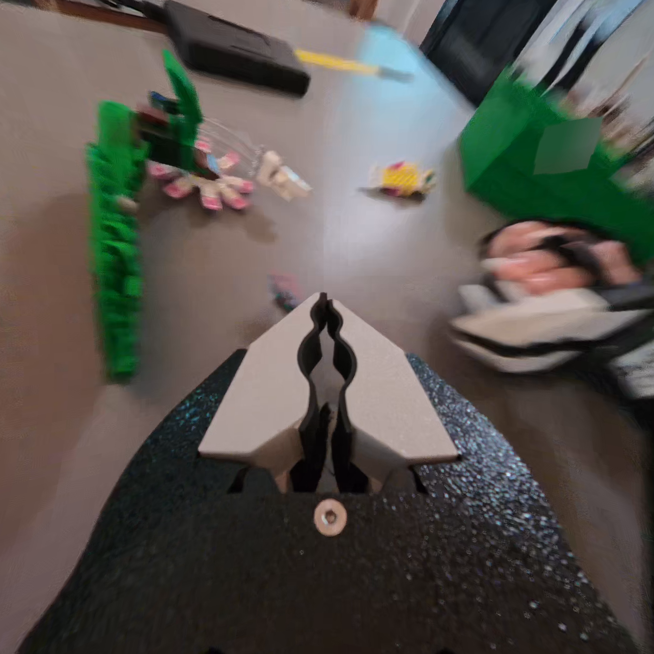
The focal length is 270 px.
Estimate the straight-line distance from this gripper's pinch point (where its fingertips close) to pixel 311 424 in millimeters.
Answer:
89

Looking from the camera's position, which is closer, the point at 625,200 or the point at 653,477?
the point at 653,477

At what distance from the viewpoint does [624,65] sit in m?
4.130

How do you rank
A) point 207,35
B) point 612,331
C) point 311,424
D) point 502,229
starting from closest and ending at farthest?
1. point 311,424
2. point 612,331
3. point 502,229
4. point 207,35

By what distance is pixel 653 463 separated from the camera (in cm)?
25.5

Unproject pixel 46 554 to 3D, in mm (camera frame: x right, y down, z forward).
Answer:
(-94, 76, 92)

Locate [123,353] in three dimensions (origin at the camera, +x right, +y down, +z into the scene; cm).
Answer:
(-6.8, 0.9, 9.2)

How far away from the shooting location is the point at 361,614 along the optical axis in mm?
40

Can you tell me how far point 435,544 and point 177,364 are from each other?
0.128 metres

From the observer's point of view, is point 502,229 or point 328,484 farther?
point 502,229

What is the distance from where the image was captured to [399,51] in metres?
0.597

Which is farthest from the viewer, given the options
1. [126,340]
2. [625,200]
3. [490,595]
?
[625,200]

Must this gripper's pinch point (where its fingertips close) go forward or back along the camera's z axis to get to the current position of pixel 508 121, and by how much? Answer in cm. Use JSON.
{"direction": "forward", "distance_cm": 18.7}

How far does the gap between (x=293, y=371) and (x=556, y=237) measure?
0.191 metres

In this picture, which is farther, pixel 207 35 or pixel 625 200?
pixel 625 200

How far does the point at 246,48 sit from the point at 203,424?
0.351 meters

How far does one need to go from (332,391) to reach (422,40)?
5053 millimetres

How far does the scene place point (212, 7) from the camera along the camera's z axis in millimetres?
317

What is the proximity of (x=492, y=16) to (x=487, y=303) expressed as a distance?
219.9cm

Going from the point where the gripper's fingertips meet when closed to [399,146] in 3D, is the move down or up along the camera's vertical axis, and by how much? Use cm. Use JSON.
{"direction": "up", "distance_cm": 22.7}

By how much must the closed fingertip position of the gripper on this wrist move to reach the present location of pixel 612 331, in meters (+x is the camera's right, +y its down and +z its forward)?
(0.168, 0.018, 0.010)

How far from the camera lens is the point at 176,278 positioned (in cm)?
15.4

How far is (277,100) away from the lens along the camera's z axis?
0.943 ft

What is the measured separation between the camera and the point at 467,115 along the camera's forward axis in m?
0.592

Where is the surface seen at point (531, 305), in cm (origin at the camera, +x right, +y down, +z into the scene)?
(10.0, -1.1, 13.3)

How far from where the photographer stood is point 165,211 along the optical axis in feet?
0.558
